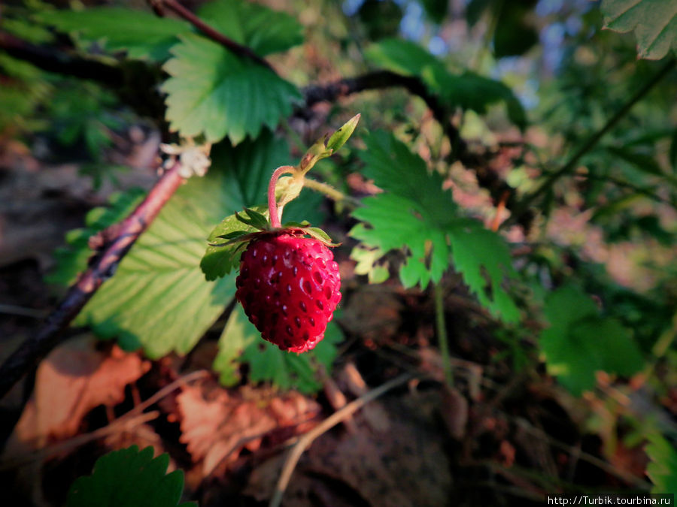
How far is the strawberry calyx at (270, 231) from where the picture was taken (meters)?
Approximately 0.047 meters.
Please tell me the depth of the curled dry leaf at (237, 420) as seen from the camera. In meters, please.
Maybe 0.072 meters.
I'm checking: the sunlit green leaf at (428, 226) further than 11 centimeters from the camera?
No.
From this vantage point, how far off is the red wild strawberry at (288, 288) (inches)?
Looks like 1.8 inches.
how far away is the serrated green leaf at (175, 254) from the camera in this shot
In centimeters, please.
That's 7.3 centimeters.
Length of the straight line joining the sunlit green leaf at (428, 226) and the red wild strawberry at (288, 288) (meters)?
approx 0.029 meters
